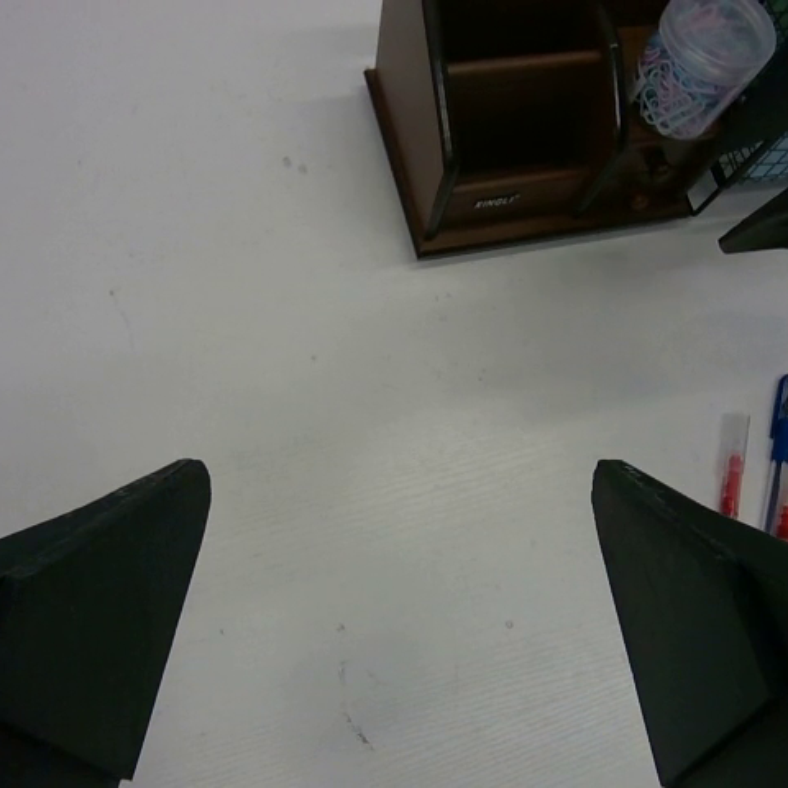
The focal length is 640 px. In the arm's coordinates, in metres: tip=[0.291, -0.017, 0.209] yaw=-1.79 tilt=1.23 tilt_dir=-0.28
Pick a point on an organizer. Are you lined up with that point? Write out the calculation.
Organizer: at (501, 132)
Where the gripper would land if it went straight down: (351, 562)
Gap right in the picture ≈ 0.078 m
Gap up in the picture ≈ 0.246 m
Picture right, in the arm's axes = (cos(yaw), sin(yaw)) = (cos(-1.79), sin(-1.79)) = (-0.217, -0.976)
Picture up, in the arm's axes = (-sin(yaw), cos(yaw)) = (0.976, -0.217)
Move = gap right * picture right + gap up * picture up = 0.078 * (-0.217, -0.976) + 0.246 * (0.976, -0.217) = (0.223, -0.130) m
Goal = tip + move = (0.291, -0.017) + (0.223, -0.130) = (0.514, -0.147) m
Length of the move = sqrt(0.223^2 + (-0.130)^2) = 0.258 m
Lined up (within 0.02 m)? 0.258 >= 0.02, so no
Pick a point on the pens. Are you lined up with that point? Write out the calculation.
Pens: at (780, 476)
Where the gripper would land if it went straight down: (351, 562)
Gap right in the picture ≈ 0.270 m
Gap up in the picture ≈ 0.055 m
Picture right, in the arm's axes = (cos(yaw), sin(yaw)) = (cos(-1.79), sin(-1.79)) = (-0.217, -0.976)
Picture up, in the arm's axes = (-sin(yaw), cos(yaw)) = (0.976, -0.217)
Move = gap right * picture right + gap up * picture up = 0.270 * (-0.217, -0.976) + 0.055 * (0.976, -0.217) = (-0.005, -0.275) m
Goal = tip + move = (0.291, -0.017) + (-0.005, -0.275) = (0.286, -0.292) m
Length of the move = sqrt((-0.005)^2 + (-0.275)^2) = 0.275 m
Lined up (within 0.02 m)? 0.275 >= 0.02, so no
